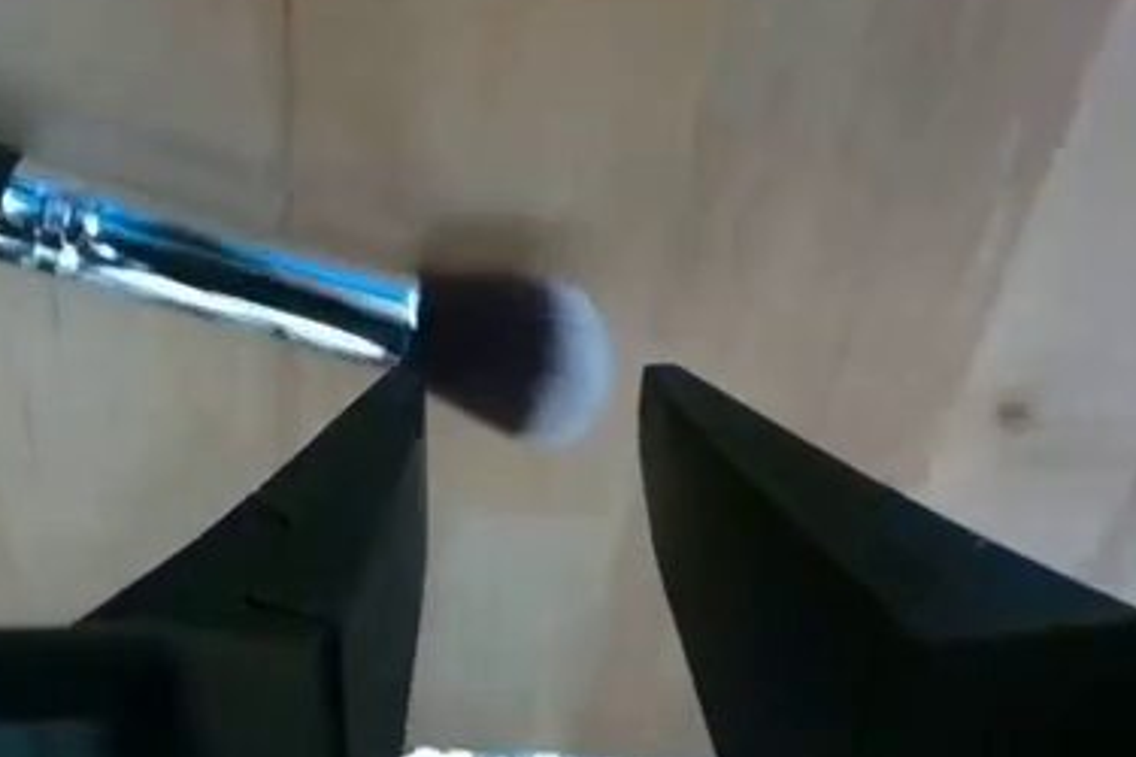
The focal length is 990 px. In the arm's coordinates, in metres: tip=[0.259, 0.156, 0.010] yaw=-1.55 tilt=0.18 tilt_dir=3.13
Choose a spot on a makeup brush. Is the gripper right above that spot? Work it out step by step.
Makeup brush: pixel (495, 331)
Spot straight below the gripper: (546, 355)
Error right in the picture ≈ -0.006 m
Error up in the picture ≈ 0.002 m
Picture right, in the arm's axes = (cos(yaw), sin(yaw)) = (cos(-1.55), sin(-1.55)) = (0.021, -1.000)
Picture up, in the arm's axes = (-sin(yaw), cos(yaw)) = (1.000, 0.021)
Move = error right · picture right + error up · picture up = -0.006 · (0.021, -1.000) + 0.002 · (1.000, 0.021) = (0.002, 0.006) m
New position = tip + move = (0.259, 0.156) + (0.002, 0.006) = (0.261, 0.162) m
Distance to move = √(0.002² + 0.006²) = 0.006 m
Lined up (within 0.02 m)? 0.006 < 0.02, so yes
